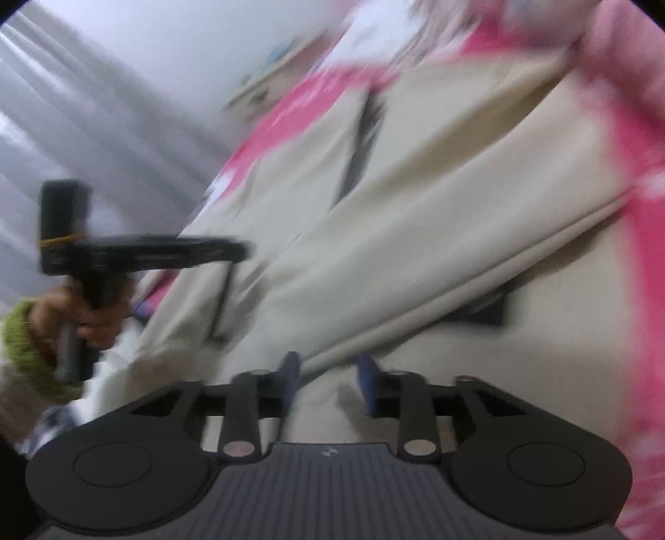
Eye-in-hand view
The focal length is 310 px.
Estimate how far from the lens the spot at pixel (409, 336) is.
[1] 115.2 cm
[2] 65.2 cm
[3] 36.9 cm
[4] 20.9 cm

4

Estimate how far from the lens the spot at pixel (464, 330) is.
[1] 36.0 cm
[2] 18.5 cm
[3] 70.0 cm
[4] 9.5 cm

2

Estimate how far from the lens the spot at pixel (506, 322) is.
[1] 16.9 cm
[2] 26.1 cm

1

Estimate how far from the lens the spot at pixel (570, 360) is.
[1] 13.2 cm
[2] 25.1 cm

1

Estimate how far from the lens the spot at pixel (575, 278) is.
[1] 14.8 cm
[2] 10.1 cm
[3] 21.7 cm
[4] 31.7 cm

1

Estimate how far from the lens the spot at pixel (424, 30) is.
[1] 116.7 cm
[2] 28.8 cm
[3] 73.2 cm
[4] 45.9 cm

4

